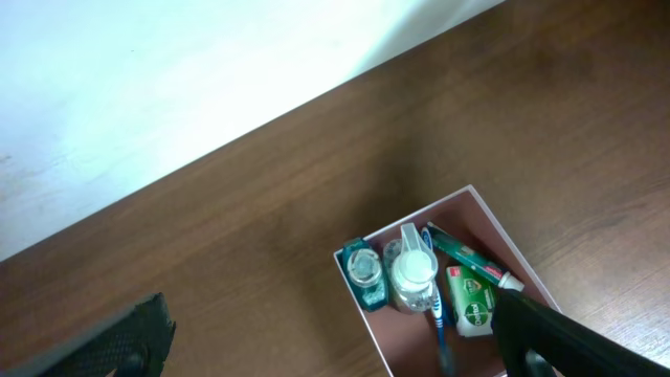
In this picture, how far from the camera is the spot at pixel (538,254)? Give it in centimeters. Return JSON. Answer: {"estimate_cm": 46.9}
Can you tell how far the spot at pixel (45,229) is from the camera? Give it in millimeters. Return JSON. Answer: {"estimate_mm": 531}
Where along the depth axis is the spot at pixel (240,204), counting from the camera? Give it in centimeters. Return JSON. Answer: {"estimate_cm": 53.6}
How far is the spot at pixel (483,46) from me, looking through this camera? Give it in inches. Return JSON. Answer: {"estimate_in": 24.1}
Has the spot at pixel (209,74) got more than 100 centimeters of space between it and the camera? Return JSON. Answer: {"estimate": false}
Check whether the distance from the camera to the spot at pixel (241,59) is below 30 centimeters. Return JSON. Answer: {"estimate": false}
